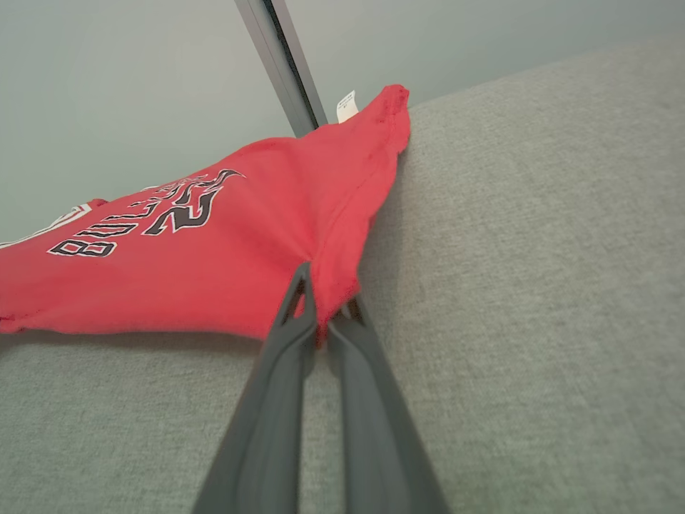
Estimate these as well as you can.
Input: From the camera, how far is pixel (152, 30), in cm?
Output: 49.4
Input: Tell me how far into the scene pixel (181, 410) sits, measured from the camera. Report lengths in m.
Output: 0.143
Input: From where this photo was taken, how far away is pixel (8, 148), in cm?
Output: 62.5
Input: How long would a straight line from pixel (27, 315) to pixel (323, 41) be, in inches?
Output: 19.7
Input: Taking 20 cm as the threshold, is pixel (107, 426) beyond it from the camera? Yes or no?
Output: No.
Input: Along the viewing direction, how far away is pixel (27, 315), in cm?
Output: 19.6
